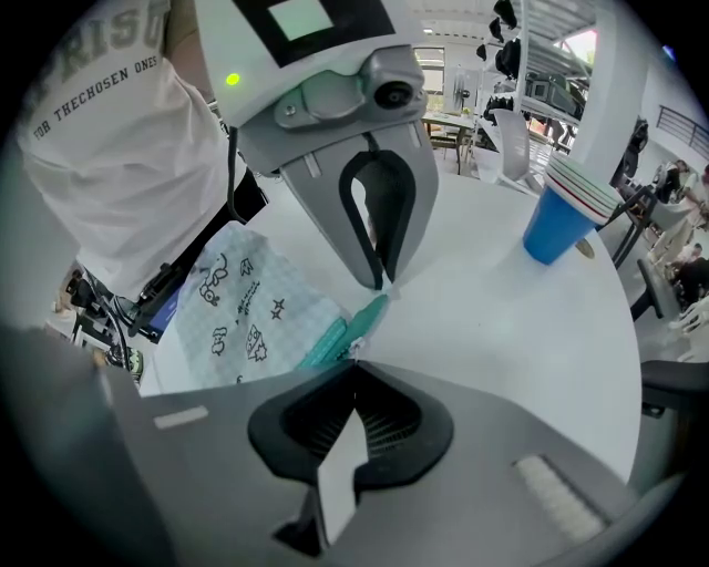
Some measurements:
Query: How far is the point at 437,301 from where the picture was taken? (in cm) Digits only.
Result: 12.4
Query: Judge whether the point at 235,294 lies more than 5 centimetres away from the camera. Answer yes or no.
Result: Yes
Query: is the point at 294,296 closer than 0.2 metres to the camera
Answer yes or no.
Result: Yes
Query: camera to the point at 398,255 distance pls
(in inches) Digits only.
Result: 4.5
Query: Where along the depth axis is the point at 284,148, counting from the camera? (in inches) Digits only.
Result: 2.6
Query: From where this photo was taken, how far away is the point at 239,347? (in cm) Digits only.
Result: 11.4
